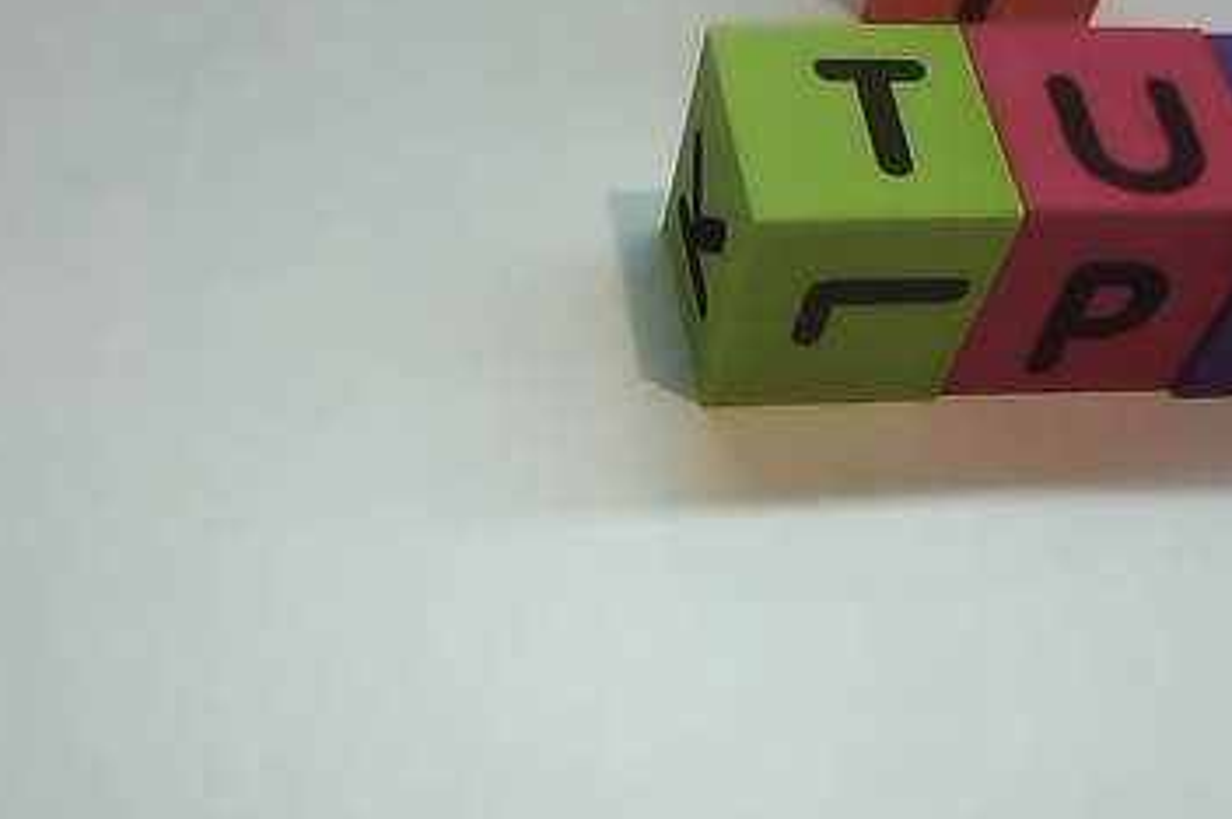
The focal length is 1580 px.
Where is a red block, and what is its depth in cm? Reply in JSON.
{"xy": [1142, 166], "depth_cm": 29.1}
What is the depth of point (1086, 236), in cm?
28.7
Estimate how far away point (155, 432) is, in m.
0.297
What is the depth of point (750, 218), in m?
0.274
